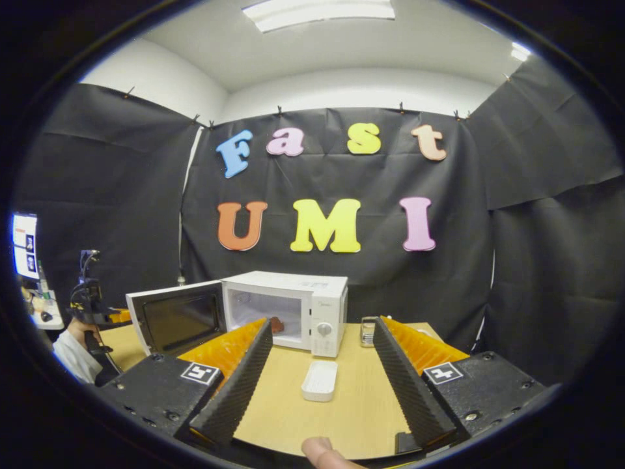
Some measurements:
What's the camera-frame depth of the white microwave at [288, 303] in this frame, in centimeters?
~85.9 cm
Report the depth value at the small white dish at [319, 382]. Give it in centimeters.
~37.9 cm
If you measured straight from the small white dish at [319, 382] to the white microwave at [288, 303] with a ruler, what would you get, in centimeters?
~49.9 cm
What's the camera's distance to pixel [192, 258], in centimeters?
~105.2 cm
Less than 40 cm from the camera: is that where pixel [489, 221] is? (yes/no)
No
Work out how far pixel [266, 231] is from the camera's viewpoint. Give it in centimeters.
~106.9 cm
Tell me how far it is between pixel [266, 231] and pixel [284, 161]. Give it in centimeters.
~45.6 cm
